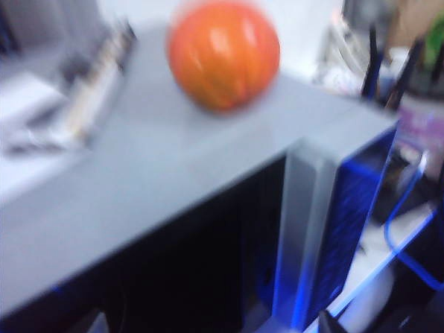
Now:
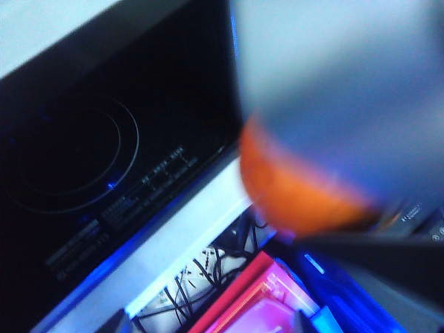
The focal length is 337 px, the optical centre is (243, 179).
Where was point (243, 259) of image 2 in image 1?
out of view
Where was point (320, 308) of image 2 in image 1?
out of view
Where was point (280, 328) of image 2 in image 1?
out of view
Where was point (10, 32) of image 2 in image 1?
out of view
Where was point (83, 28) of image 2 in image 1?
[80, 275]
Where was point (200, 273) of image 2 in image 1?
out of view
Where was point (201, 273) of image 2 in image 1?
out of view
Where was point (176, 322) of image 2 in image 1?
out of view
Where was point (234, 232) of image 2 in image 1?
out of view
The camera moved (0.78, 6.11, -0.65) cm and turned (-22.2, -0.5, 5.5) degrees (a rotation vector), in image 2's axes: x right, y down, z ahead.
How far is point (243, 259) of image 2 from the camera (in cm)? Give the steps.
Match in image 1: out of view, so can't triangulate
Depth by eye ~ 76.9 cm
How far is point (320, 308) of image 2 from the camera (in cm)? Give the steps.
Match in image 1: out of view, so can't triangulate
Depth by eye ~ 70.9 cm
